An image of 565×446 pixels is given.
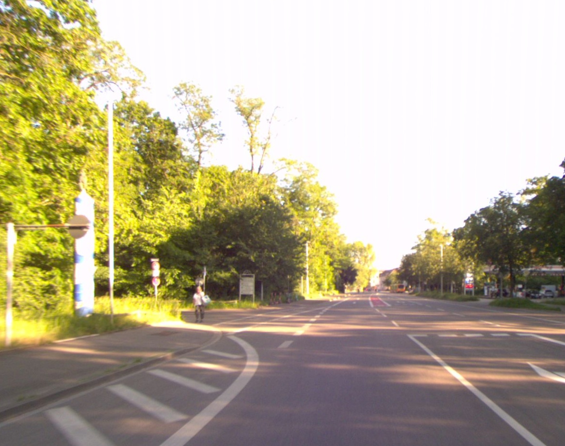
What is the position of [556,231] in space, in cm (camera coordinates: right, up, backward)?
(2284, -54, -3365)

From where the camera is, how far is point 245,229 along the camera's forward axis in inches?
1412

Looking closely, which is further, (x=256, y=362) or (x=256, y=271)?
(x=256, y=271)

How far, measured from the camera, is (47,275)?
2113cm

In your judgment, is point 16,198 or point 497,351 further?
point 16,198

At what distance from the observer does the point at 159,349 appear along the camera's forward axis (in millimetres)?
12191

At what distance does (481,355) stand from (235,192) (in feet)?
93.6

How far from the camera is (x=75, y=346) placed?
12.4 meters

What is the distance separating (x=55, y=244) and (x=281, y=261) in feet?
74.0

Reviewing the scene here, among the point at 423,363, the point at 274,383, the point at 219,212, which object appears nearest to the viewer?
the point at 274,383

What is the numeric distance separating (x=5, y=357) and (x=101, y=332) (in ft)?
13.0

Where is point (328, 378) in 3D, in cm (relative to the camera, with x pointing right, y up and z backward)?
(87, -285, -773)

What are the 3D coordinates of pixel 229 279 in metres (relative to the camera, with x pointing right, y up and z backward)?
(-3.80, -4.41, -34.35)

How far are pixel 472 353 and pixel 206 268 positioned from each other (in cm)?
2545

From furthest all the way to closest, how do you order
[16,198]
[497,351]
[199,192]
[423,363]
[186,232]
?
[199,192], [186,232], [16,198], [497,351], [423,363]

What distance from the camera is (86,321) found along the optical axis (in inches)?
586

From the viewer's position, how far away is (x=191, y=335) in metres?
15.6

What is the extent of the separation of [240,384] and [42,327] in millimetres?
8379

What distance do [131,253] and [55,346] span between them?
27226 millimetres

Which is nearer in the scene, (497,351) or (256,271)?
(497,351)

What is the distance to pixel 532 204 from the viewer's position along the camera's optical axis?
35268 mm

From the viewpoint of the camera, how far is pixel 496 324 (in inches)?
675

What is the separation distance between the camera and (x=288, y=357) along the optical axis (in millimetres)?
10569
